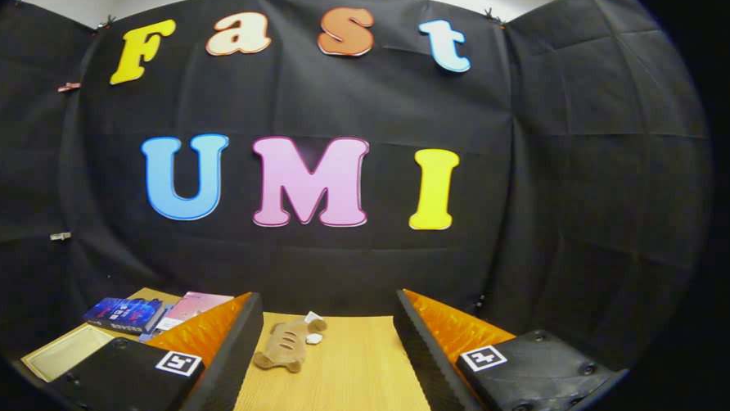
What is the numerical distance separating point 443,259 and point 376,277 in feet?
0.84

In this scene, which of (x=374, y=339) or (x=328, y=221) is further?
(x=328, y=221)

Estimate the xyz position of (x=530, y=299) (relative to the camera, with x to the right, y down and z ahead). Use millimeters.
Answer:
(676, 433, 866)

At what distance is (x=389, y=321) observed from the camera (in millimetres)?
756

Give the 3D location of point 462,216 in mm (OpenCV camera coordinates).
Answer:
(358, 49, 937)

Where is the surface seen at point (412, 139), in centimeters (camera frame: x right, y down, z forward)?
(16.5, -24.9, 86.6)

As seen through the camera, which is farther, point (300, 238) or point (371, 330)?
point (300, 238)

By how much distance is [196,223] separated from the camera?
768 mm

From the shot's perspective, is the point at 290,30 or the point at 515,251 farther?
the point at 515,251

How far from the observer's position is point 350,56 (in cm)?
79.8

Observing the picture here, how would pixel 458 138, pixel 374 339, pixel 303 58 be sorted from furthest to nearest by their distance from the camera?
pixel 458 138 > pixel 303 58 > pixel 374 339

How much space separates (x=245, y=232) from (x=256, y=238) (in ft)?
0.14

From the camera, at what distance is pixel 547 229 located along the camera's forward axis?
0.85 m

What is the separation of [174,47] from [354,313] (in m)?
1.34

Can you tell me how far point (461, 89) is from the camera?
2.903ft

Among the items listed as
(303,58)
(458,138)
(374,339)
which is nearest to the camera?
(374,339)

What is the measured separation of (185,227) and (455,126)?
1032 mm

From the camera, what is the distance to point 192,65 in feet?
2.26

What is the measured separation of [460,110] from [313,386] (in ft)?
3.46

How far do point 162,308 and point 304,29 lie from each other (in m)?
1.20

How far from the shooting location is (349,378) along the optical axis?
485 mm

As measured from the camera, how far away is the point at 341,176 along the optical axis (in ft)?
2.73

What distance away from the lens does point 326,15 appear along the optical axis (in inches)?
29.96
